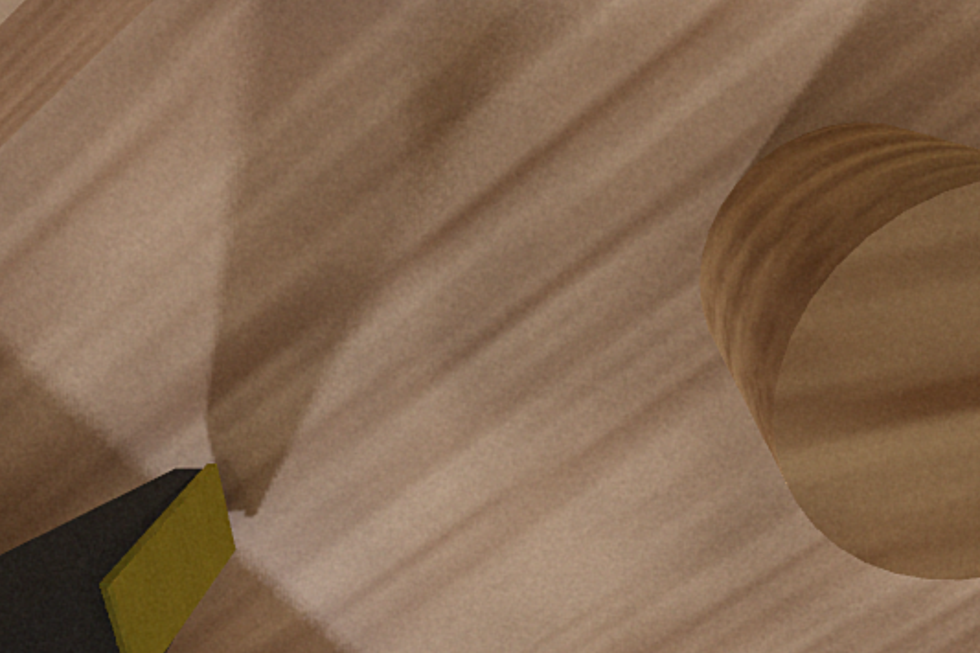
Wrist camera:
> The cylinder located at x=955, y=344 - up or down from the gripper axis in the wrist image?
up
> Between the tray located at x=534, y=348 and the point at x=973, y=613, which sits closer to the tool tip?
the tray located at x=534, y=348
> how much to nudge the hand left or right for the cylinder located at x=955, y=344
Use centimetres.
right: 2.5 cm
